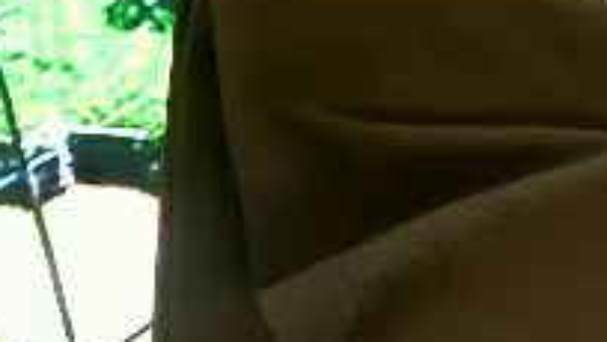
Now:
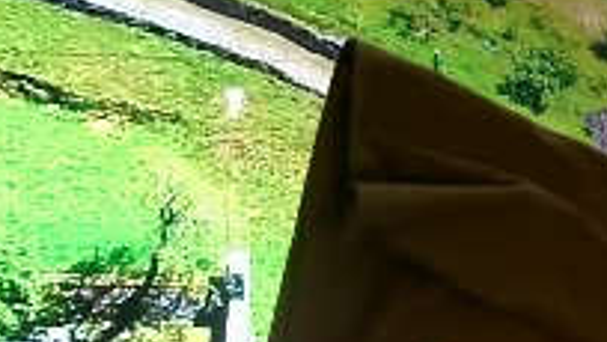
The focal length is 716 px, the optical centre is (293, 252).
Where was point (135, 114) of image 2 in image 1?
out of view
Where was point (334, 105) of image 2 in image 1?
[202, 73]
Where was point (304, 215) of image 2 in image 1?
[176, 326]
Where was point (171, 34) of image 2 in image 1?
out of view
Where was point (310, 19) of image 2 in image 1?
out of view
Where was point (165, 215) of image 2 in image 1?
out of view
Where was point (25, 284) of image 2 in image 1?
out of view
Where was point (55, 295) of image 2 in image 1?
out of view
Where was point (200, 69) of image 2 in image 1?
out of view
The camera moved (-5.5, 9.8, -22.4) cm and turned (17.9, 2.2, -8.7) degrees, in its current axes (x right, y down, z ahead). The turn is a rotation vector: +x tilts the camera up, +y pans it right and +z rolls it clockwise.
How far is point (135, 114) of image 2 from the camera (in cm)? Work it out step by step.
Same point in image 1: out of view, so can't triangulate
Depth by eye ≈ 38.9 cm
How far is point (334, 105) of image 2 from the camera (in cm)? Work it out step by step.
Same point in image 1: (202, 73)
Lens distortion: small
With the camera's turn undone = (202, 73) rotated by (-17.9, -2.2, 8.7) degrees = (188, 286)
Disparity in y = 286 - 105 = 181 px
Pixels from centre = 286 - 252 = 34 px
Depth = (focal length × move down - pixels from centre × move ahead) / disparity = (716 × 9.8 - 34 × (-22.4)) / 181 = (7016.8 - (-761.6)) / 181 = 7778.4 / 181 = 43.0 cm
